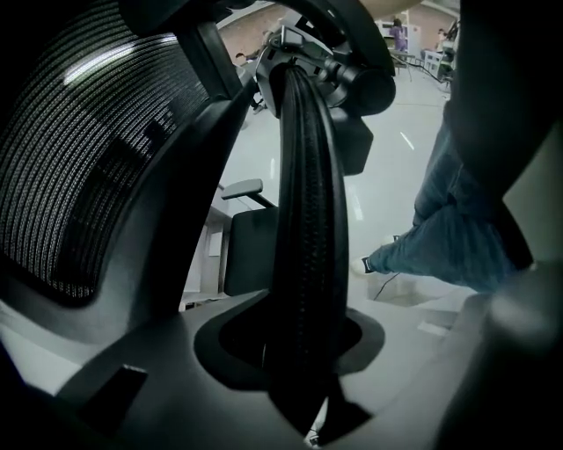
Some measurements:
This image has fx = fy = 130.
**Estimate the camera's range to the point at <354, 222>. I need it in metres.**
1.029

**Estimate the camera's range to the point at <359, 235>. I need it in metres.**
0.980

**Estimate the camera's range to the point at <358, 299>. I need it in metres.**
0.820

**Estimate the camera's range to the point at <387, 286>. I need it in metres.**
0.770

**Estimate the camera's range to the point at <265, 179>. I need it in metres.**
1.604

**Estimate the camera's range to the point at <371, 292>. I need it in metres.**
0.801

